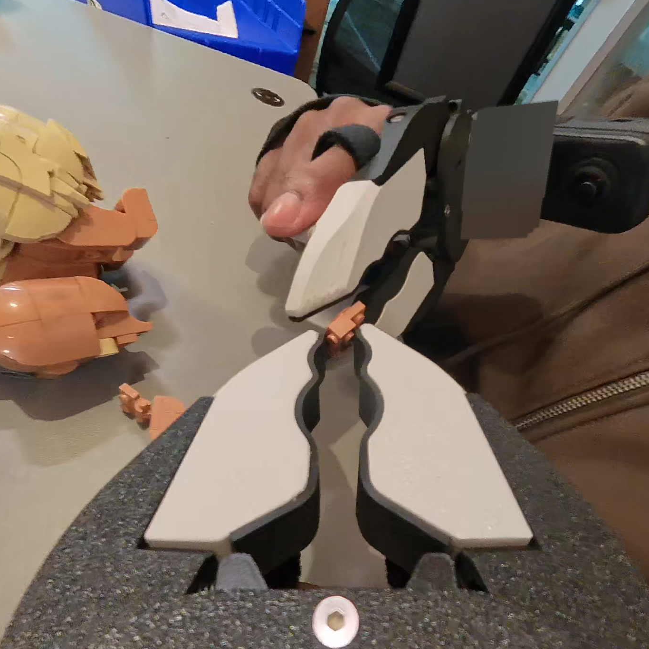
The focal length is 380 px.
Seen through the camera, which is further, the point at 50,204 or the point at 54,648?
the point at 50,204

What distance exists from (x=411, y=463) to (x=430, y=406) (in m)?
0.02

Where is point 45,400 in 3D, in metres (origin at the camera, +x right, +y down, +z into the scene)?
(-0.117, 0.034, 0.166)

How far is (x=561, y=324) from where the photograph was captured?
0.22 m

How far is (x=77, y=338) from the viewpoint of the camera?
0.496 ft

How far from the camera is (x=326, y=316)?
24.3 cm

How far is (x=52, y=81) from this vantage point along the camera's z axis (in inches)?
12.55

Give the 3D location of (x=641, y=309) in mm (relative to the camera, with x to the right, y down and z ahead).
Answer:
(171, -6, 198)

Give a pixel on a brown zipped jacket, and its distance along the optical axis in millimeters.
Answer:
[624, 398], 183 millimeters

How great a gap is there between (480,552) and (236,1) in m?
0.77

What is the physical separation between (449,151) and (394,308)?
76 millimetres

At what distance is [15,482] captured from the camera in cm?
14.4

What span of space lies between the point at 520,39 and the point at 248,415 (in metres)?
0.83

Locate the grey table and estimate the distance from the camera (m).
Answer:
(32, 522), 0.137 m

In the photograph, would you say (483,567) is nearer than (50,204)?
Yes

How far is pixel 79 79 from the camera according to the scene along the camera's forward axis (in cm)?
33.3

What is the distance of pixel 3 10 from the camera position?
359 millimetres

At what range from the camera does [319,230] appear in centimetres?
14.1
